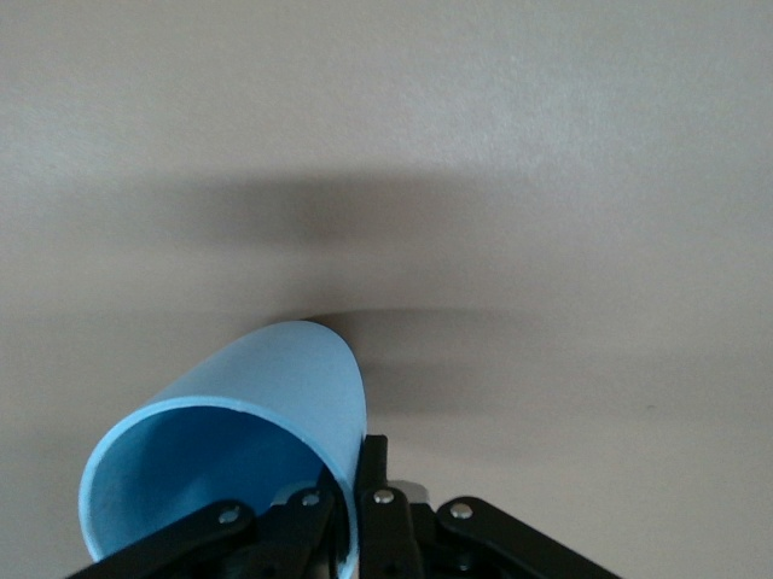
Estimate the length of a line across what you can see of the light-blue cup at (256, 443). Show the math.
True size ≈ 6.9 cm
Opposite edges: (108, 433), (357, 451)
Size in pixels = √((357 - 108)² + (451 - 433)²) = 250 px
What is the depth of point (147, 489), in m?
0.150
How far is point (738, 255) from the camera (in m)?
0.203
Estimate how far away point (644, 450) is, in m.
0.231
